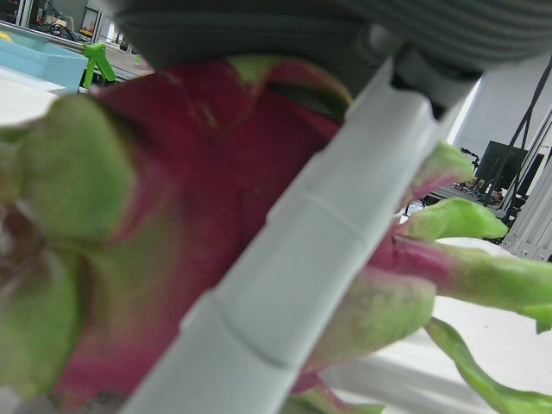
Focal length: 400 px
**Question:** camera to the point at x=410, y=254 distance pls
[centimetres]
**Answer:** ~10.9 centimetres

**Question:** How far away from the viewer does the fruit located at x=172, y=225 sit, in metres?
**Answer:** ~0.078 metres

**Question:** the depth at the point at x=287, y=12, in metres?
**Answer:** ~0.079 metres

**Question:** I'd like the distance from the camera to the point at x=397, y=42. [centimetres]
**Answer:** ~7.4 centimetres

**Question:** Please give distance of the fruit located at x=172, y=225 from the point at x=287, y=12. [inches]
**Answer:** ~1.9 inches

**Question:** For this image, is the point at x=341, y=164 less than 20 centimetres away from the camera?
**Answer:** Yes

